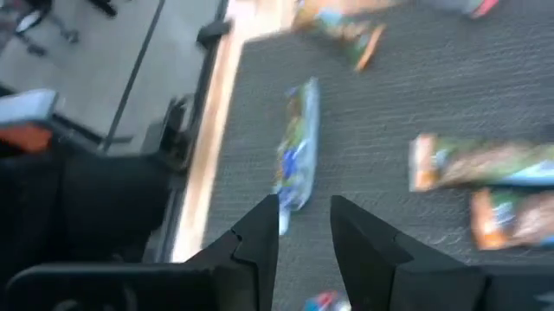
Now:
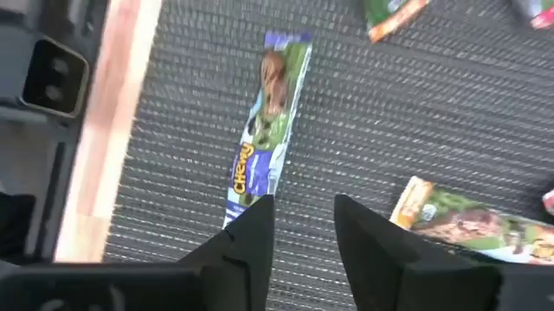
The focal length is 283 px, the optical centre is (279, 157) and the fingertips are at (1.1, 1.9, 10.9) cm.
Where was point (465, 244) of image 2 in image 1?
[484, 176]
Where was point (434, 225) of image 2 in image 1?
[446, 167]
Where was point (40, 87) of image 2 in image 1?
[168, 148]
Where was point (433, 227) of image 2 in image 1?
[448, 170]
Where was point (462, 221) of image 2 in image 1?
[472, 156]
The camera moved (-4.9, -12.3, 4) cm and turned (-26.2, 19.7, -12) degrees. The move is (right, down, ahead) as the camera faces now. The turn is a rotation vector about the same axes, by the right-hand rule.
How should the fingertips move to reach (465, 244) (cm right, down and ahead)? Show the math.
Same point in image 1: (484, 176)
Lens distortion: small
Corrected for the turn = (484, 176) rotated by (26.2, -19.7, 12) degrees = (372, 78)
Parallax in y = 78 - 244 = -166 px
Pixels from centre = 78 - 157 = -79 px
Depth = (focal length * move down - pixels from centre * move ahead) / parallax = (283 * (-12.3) - (-79) * 4) / (-166) = (-3480.9 - (-316)) / (-166) = -3164.9 / (-166) = 19.1 cm
Right of the camera ~ 12.8 cm
Down from the camera ~ 5.9 cm
Offset = (right, down, depth) - fingertips = (12.8, 5.9, 19.1) - (1.1, 1.9, 10.9) = (11.7, 4.0, 8.2) cm
Would the fingertips close on that exact spot? no
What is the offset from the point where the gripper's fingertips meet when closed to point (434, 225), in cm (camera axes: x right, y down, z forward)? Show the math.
Same point in image 1: (446, 167)
Lens distortion: small
Corrected for the turn = (446, 167) rotated by (26.2, -19.7, 12) degrees = (347, 61)
Parallax in y = 61 - 225 = -164 px
Pixels from centre = 61 - 157 = -96 px
Depth = (focal length * move down - pixels from centre * move ahead) / parallax = (283 * (-12.3) - (-96) * 4) / (-164) = (-3480.9 - (-384)) / (-164) = -3096.9 / (-164) = 18.9 cm
Right of the camera ~ 10.5 cm
Down from the camera ~ 4.6 cm
Offset = (right, down, depth) - fingertips = (10.5, 4.6, 18.9) - (1.1, 1.9, 10.9) = (9.4, 2.7, 8.0) cm
Would the fingertips close on that exact spot? no
